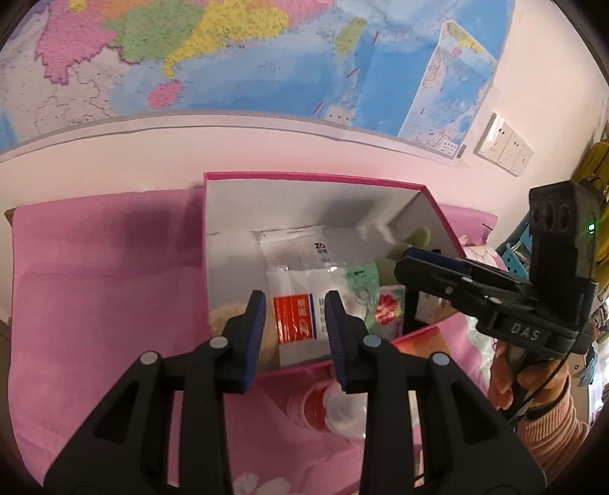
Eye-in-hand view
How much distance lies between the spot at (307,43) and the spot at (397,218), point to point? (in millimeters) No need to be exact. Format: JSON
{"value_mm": 270}

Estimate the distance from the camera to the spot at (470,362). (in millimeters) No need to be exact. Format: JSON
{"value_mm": 230}

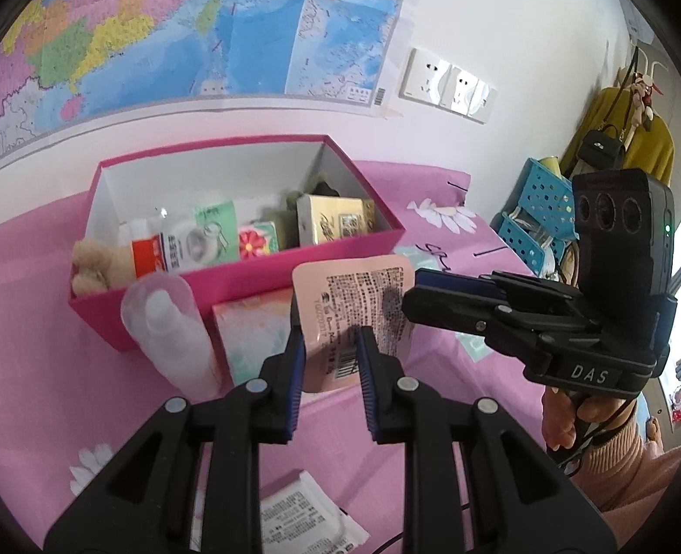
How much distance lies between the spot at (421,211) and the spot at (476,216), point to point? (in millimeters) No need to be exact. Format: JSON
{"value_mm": 159}

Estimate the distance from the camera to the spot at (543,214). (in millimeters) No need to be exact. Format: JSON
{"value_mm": 641}

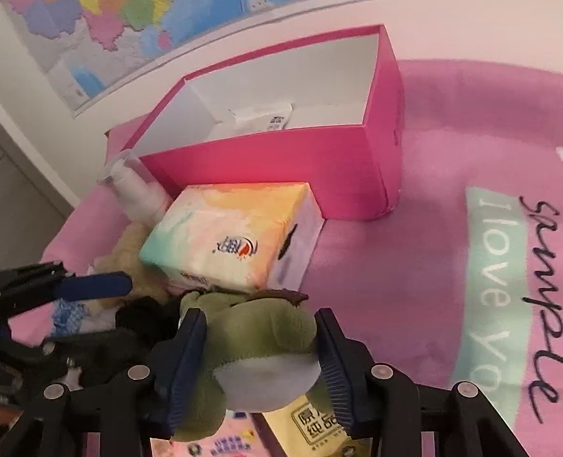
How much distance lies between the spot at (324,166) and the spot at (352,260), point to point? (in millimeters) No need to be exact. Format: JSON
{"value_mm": 71}

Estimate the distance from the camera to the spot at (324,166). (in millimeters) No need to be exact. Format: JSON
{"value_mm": 190}

